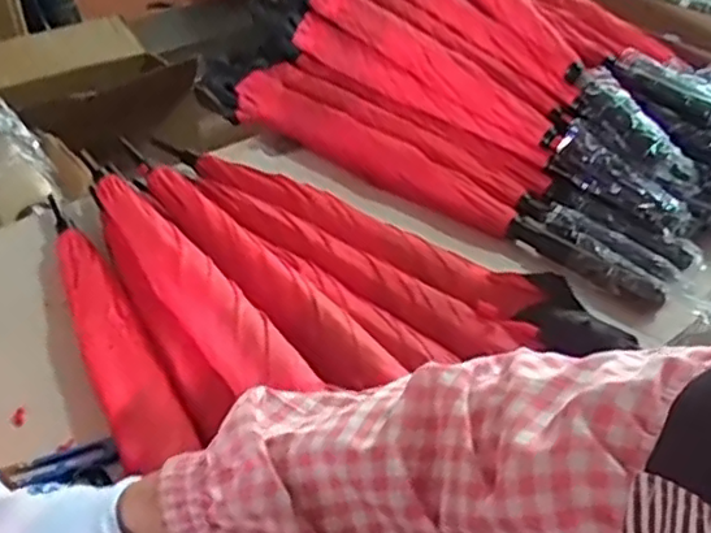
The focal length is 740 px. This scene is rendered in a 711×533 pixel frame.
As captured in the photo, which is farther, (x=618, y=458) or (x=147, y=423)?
(x=147, y=423)

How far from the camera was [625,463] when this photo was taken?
0.926 feet

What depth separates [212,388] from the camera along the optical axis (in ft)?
1.949

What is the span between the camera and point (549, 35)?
98.1 centimetres

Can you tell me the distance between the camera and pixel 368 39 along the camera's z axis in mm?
1050

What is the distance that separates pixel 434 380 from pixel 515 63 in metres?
0.674

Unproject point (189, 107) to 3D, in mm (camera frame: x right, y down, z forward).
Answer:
(-402, -385, 1800)

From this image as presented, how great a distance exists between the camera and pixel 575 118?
0.901m

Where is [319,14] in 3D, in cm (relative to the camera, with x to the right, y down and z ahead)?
(-5.4, -37.6, 110.9)

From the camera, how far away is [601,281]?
0.741 meters

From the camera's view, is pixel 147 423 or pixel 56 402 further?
pixel 56 402

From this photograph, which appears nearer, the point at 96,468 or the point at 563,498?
the point at 563,498

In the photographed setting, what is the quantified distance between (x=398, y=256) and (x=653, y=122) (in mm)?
344

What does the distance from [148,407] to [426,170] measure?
1.445 feet

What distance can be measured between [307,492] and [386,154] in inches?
22.62

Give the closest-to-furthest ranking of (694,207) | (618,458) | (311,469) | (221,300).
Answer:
1. (618,458)
2. (311,469)
3. (221,300)
4. (694,207)

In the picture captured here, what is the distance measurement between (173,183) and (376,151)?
9.89 inches

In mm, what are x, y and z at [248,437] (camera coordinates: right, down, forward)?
(-57, 91, 396)

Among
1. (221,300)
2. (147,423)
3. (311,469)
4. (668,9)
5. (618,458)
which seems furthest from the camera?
(668,9)

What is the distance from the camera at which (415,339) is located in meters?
0.643

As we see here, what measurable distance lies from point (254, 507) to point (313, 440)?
1.84 inches

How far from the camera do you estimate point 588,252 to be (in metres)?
0.755

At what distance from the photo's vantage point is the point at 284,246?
75.9cm
